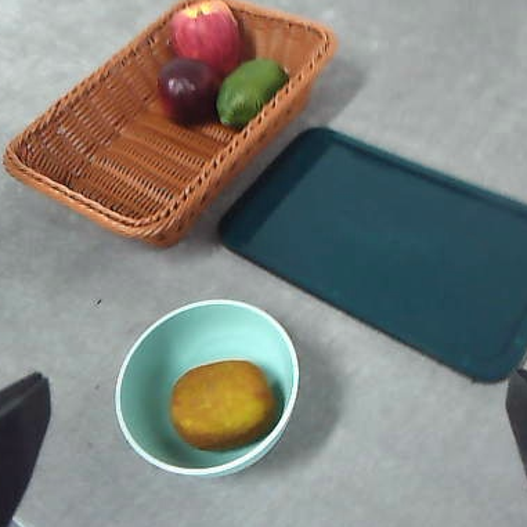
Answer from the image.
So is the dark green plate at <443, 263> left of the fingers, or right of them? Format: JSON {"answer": "right"}
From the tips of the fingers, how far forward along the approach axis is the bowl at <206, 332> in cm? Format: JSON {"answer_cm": 29.8}
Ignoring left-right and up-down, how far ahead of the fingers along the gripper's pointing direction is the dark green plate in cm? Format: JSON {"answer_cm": 35.0}
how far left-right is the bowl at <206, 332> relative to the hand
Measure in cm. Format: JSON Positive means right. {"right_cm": -5.2}
